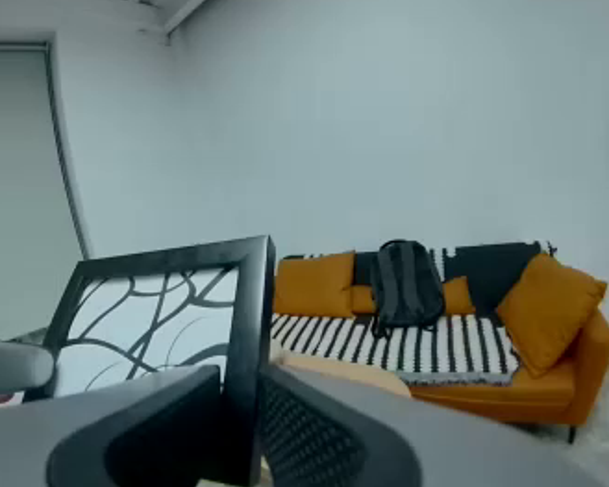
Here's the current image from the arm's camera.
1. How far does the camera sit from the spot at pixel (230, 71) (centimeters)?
182cm.
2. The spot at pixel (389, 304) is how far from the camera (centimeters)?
136cm.
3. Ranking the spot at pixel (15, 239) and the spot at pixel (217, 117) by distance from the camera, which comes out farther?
The spot at pixel (217, 117).
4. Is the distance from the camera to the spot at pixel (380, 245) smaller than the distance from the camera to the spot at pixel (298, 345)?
No.
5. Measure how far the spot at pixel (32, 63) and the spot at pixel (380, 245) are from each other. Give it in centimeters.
271cm.
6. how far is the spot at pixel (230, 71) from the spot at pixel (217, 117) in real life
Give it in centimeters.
37cm.
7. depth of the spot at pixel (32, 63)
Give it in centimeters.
116cm.
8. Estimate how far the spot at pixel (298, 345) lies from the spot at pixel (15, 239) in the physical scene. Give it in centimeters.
182cm.
